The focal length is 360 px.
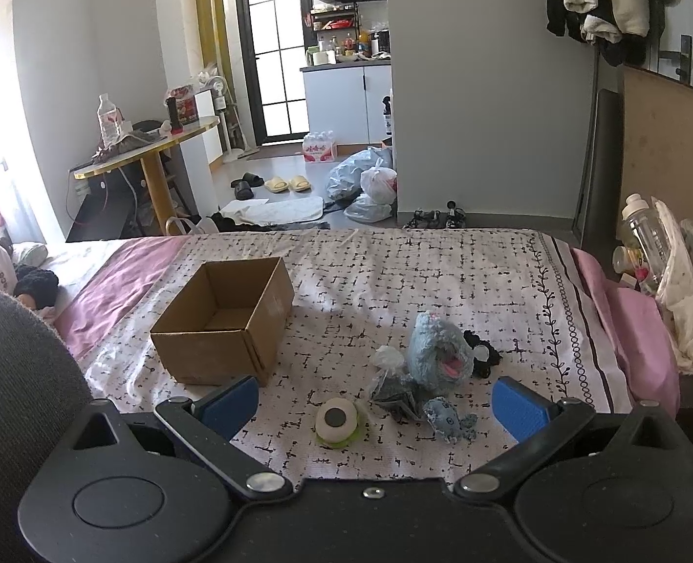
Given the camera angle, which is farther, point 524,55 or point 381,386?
point 524,55

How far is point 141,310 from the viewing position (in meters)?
0.700

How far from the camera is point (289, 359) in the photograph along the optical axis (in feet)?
1.709

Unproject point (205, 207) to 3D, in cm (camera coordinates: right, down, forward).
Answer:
(-84.7, -44.5, 205.1)

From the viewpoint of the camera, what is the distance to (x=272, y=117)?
128.66 inches

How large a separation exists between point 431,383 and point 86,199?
1797mm

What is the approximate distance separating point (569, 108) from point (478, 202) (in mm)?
660

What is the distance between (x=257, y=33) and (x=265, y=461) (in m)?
3.576

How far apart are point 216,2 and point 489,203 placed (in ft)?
10.281

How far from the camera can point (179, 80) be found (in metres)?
1.651

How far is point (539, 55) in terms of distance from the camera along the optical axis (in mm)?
1190

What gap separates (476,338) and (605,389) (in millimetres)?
203

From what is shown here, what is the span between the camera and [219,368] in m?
0.463

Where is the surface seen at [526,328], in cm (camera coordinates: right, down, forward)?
(27.4, 7.2, 50.9)

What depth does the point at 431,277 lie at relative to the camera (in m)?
0.661

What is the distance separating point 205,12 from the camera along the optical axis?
8.430ft

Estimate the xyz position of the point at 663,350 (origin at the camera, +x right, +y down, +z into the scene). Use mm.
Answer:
(493, 105, 402)

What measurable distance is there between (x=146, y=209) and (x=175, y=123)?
2.086ft

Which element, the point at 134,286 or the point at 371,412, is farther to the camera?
the point at 134,286

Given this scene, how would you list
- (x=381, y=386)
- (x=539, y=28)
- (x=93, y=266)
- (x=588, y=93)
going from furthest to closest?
(x=588, y=93) > (x=539, y=28) > (x=93, y=266) > (x=381, y=386)

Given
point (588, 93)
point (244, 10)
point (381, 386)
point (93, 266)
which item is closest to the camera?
point (381, 386)

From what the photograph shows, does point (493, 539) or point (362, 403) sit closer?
point (493, 539)

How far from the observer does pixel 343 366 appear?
0.506 meters
